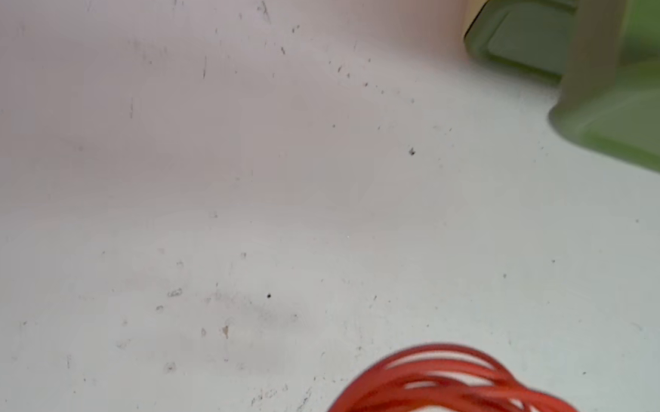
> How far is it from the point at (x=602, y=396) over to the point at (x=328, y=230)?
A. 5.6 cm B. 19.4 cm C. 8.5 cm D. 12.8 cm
B. 19.4 cm
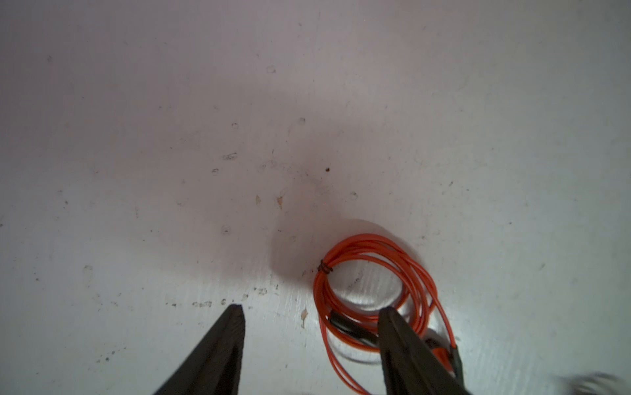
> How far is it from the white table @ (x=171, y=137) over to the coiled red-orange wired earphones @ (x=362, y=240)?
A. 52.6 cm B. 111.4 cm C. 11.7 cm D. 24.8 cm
C. 11.7 cm
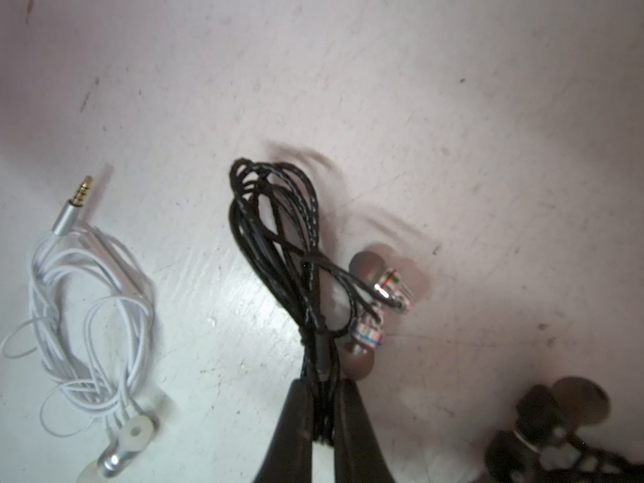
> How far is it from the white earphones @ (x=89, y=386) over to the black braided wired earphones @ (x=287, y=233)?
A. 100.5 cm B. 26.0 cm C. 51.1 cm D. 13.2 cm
D. 13.2 cm
